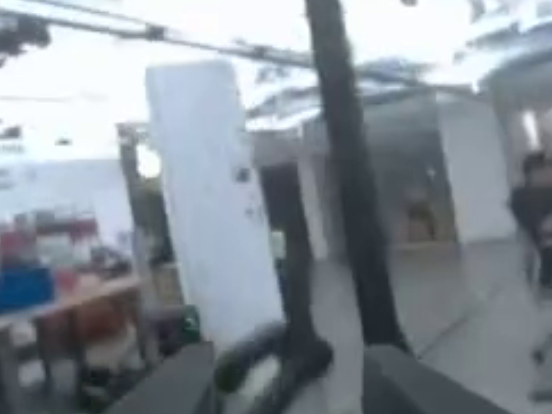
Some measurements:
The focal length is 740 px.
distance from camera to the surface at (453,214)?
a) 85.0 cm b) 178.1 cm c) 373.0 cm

c

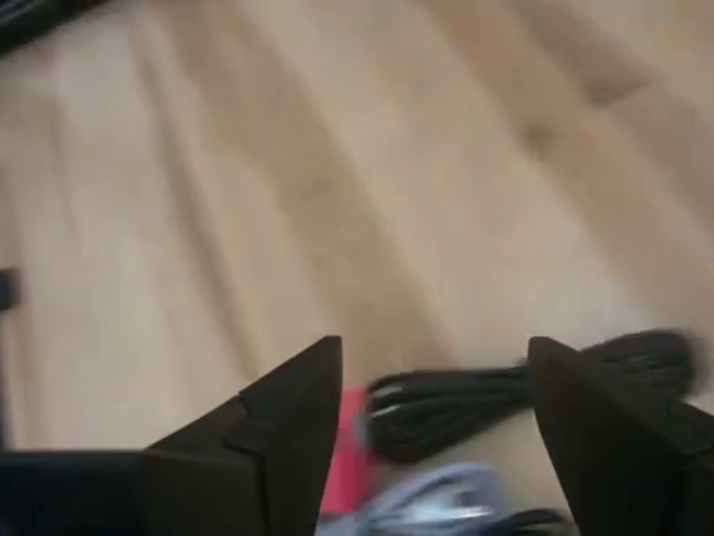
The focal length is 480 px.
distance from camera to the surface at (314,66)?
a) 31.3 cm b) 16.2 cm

a

